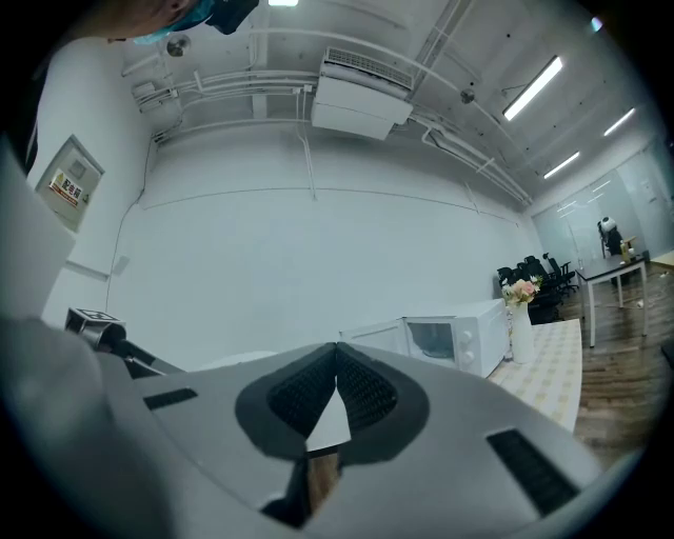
camera-to-microwave near (452, 335) distance: 514 mm
the spot at (214, 347) depth (from camera): 795 mm
the spot at (352, 128) z distance from camera: 1355 mm
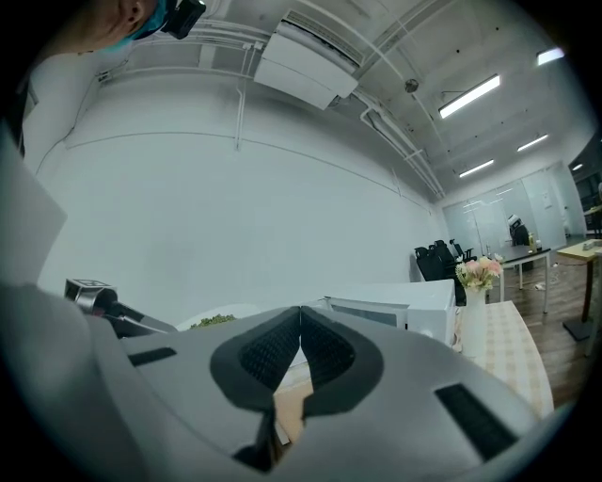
camera-to-spot at (425, 210) distance: 3041 mm
the spot at (398, 244) depth (from camera): 1714 mm
the spot at (271, 244) z distance from camera: 856 mm
